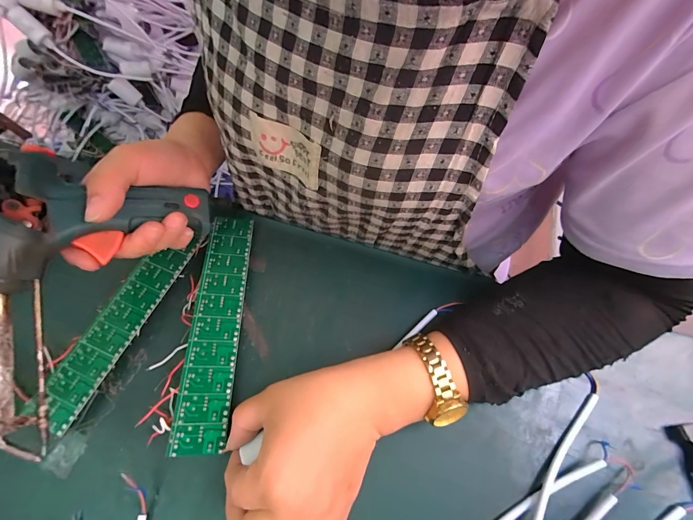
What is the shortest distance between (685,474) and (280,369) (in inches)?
12.24

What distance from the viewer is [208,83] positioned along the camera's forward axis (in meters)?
0.239

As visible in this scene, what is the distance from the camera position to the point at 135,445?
24.3cm

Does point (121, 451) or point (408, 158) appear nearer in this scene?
point (408, 158)

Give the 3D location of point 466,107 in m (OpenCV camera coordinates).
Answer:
(0.060, -0.076, 0.161)

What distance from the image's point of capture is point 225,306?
28.1 centimetres

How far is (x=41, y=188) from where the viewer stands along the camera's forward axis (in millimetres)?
207

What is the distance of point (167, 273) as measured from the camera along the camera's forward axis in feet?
0.973

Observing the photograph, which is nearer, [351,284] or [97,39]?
[351,284]

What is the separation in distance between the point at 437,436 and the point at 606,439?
0.417 feet

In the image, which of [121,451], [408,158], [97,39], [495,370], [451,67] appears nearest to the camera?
[451,67]

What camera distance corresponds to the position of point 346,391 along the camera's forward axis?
203 mm

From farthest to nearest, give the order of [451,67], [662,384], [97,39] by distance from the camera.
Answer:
[97,39]
[662,384]
[451,67]

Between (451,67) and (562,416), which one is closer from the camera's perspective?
(451,67)

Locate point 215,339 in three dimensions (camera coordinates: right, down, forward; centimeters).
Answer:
(-10.8, 6.6, 26.6)

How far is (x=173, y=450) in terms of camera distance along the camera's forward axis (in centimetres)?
22.6

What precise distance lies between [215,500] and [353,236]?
22.9 cm

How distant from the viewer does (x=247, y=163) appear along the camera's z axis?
269 millimetres

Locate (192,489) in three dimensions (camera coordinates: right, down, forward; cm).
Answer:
(-11.1, 16.6, 23.3)

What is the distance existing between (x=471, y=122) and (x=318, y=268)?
18.9cm

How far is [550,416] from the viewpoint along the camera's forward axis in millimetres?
250

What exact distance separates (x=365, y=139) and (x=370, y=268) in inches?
5.74

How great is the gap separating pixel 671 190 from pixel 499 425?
0.188m
